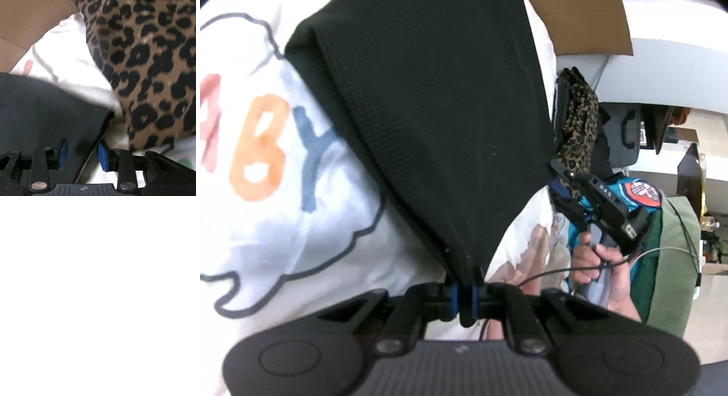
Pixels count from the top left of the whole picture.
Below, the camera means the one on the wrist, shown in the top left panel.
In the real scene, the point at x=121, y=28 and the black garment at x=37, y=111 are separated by 184 mm, point to point.
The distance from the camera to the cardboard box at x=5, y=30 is 347 mm.
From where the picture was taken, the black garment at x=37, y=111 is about 240 mm away.
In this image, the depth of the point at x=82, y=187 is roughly 52 mm.
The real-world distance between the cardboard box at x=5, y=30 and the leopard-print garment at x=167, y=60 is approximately 431 mm.
